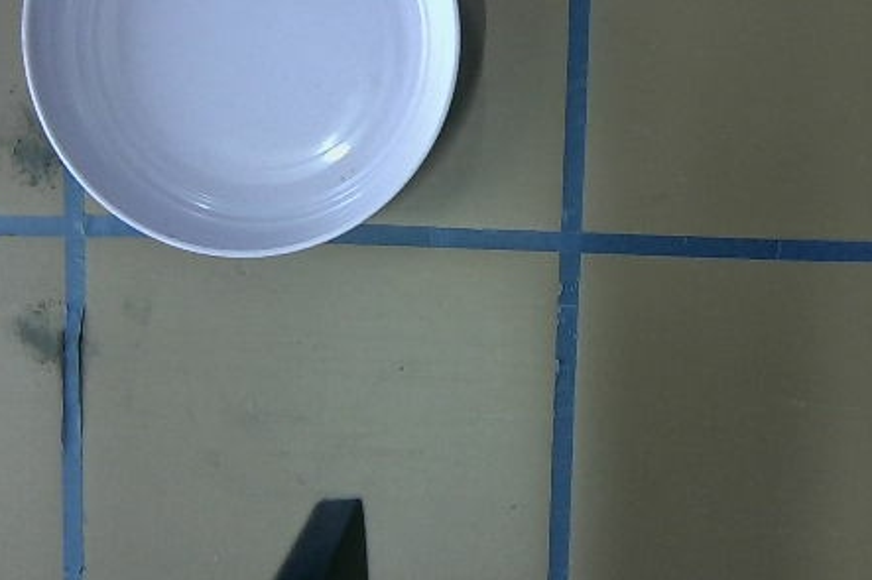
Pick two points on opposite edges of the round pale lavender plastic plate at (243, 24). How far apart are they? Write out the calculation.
Physical span ~ 19.6 cm
Edges: (22, 33), (457, 33)
Span in pixels = 457 - 22 = 435 px
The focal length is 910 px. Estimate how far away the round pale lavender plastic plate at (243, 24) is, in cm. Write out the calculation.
Distance from the camera = focal length * physical span / span in pixels = 910 * 19.6 / 435 = 41.0 cm
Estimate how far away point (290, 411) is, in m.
0.44
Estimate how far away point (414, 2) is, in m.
0.42
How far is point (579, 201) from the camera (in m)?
0.43
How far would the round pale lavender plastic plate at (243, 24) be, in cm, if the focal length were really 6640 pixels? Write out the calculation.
Distance from the camera = focal length * physical span / span in pixels = 6640 * 19.6 / 435 = 299.2 cm
